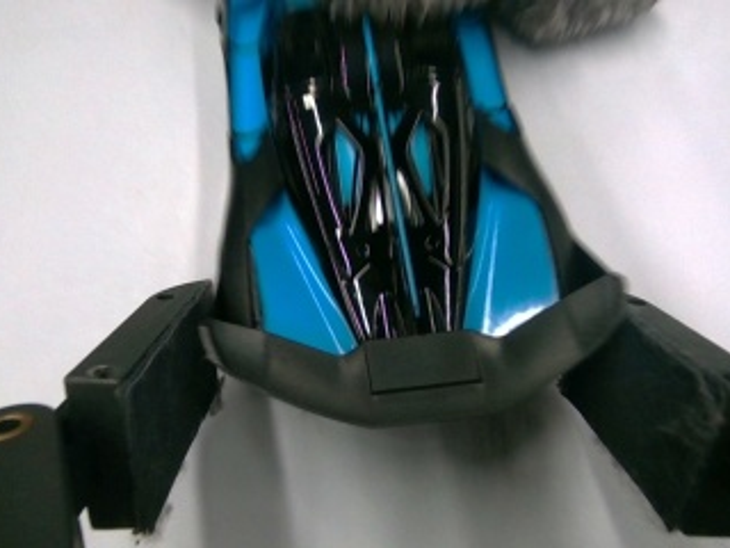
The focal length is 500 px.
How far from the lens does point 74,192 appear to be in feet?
0.406

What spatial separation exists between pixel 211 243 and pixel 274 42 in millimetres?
48

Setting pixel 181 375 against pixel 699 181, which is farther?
pixel 699 181

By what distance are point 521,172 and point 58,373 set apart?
104 millimetres

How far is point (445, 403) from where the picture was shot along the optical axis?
6.5 centimetres

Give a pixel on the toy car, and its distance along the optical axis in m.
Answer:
[388,195], 0.084 m

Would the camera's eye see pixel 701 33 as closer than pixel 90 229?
No

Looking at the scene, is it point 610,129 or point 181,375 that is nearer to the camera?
point 181,375

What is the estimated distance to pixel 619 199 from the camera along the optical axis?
125 mm

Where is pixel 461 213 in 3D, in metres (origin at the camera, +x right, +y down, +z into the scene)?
(0.016, -0.010, 0.083)

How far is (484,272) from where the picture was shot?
3.09 inches

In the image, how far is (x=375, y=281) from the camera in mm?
78

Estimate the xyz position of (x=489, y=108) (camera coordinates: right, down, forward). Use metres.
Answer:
(0.023, -0.031, 0.093)

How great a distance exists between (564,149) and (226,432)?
0.352ft

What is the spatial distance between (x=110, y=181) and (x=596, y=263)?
11.4 cm

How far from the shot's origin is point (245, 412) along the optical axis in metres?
0.103

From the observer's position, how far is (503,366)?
68mm

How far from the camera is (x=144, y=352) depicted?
0.206 ft
